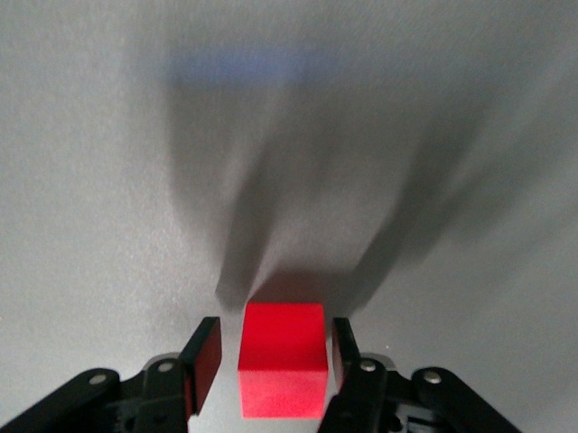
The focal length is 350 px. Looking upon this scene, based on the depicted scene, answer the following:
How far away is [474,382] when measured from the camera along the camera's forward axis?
0.193 meters

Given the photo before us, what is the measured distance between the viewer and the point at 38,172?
123 mm

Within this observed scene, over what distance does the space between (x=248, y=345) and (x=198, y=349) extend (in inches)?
0.75

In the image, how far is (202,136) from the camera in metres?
0.117

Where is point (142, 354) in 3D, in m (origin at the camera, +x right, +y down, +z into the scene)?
(-0.076, 0.069, 0.176)

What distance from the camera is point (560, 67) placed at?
10.6 centimetres

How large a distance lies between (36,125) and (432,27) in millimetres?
128

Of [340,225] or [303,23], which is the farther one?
[340,225]

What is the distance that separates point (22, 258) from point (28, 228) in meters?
0.017

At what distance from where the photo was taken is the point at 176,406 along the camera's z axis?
0.091 metres

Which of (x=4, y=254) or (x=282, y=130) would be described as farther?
(x=4, y=254)

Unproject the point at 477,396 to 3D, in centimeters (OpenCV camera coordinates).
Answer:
(5.2, 5.0, 9.7)

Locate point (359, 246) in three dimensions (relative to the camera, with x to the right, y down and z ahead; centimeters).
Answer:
(2.8, 1.2, 14.2)

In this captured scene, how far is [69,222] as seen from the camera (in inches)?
5.28

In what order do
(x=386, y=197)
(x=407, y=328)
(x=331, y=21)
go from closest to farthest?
(x=331, y=21) → (x=386, y=197) → (x=407, y=328)

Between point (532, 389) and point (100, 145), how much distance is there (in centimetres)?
24.8

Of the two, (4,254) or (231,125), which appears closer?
(231,125)

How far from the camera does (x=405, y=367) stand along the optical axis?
184mm

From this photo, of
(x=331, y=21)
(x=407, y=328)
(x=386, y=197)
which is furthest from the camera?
(x=407, y=328)

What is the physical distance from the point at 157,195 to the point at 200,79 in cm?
4.6

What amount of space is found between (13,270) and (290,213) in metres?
0.120

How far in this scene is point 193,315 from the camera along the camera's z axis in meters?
0.162

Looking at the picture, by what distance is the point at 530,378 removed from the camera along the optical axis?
190mm
